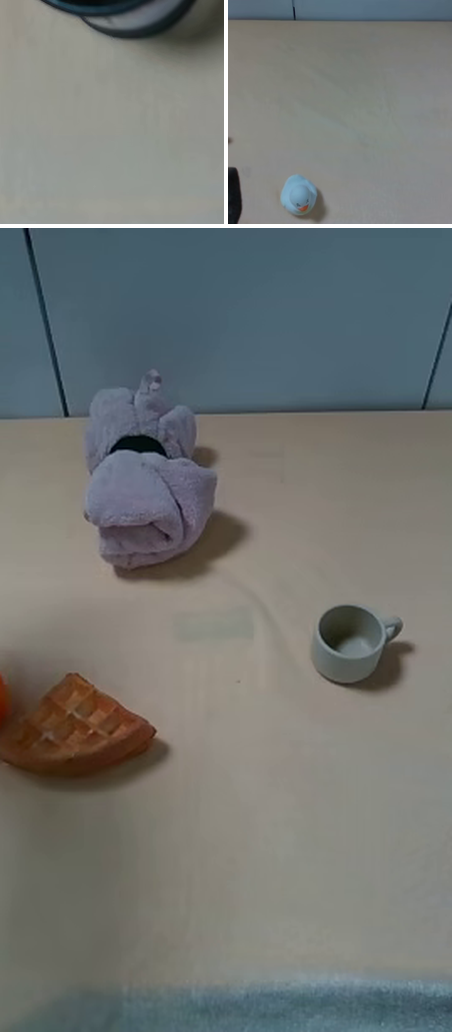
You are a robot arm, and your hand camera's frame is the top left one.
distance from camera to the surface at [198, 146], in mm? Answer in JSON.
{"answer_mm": 311}

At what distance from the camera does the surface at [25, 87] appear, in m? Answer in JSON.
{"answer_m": 0.328}

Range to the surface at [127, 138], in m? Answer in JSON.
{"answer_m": 0.317}

